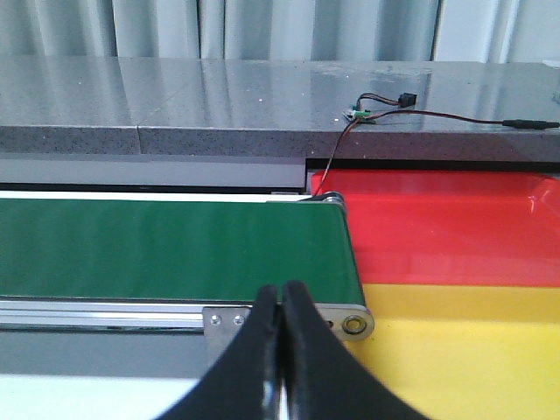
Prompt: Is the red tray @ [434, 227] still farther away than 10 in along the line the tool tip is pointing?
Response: Yes.

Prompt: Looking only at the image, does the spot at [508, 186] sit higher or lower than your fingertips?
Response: Higher.

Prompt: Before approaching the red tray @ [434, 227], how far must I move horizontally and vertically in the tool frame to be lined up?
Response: 18.9 cm right / 14.2 cm down.

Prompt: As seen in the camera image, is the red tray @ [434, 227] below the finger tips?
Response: No.

